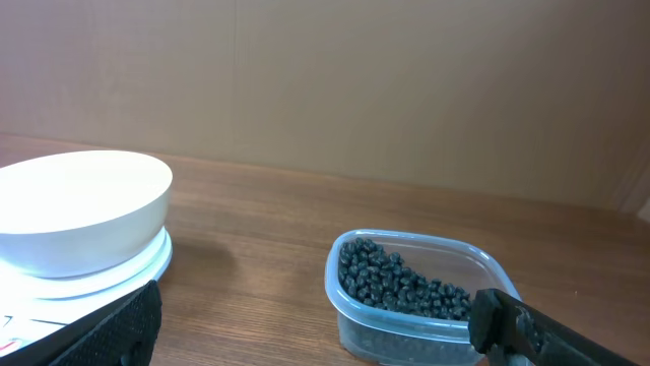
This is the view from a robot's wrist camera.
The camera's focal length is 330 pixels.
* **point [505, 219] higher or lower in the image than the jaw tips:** Higher
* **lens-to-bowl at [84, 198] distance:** 37.1 cm
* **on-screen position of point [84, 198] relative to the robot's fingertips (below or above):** Above
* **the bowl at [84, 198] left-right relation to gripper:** Left
